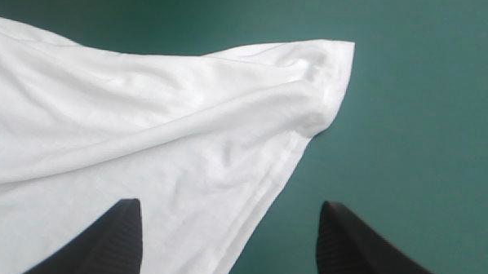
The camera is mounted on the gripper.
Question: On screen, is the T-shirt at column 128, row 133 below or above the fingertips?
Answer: Above.

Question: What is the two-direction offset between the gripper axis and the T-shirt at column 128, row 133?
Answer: Left: 9.0 centimeters / down: 6.4 centimeters.

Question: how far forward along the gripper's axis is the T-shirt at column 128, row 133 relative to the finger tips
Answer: Approximately 23.4 centimeters.

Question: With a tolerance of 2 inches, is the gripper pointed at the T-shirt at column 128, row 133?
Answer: No.

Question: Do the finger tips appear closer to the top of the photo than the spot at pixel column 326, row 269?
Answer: Yes.

